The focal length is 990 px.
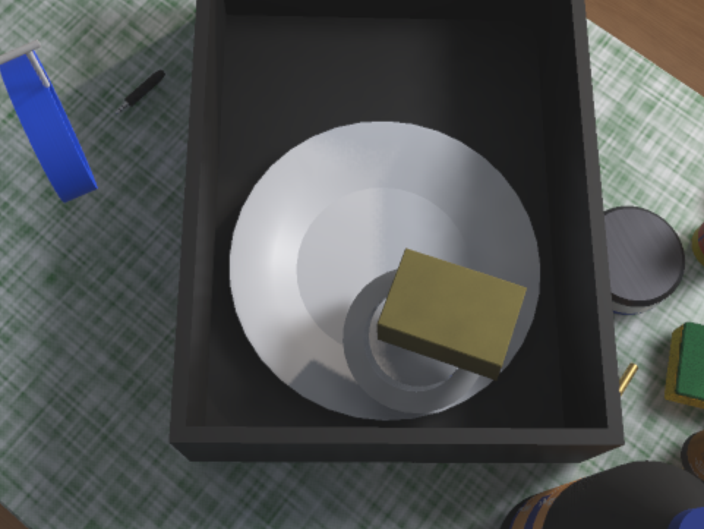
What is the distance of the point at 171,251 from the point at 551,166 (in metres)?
0.323

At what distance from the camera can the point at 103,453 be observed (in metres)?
0.764

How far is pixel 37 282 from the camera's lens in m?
0.801

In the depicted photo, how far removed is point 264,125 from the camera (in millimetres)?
846

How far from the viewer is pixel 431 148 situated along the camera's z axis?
0.826 m

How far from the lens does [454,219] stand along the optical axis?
0.822 metres

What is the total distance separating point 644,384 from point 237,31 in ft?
1.504

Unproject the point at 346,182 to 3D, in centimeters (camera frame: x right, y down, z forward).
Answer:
(-0.5, -6.9, 82.5)

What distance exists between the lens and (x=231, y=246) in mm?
790

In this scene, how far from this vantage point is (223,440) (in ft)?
2.138

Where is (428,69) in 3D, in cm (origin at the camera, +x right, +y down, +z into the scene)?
(6.7, -17.2, 86.7)

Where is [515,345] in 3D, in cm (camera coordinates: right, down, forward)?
(12.8, 6.3, 77.5)

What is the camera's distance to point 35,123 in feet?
2.043

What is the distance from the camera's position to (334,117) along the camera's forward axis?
0.850 metres
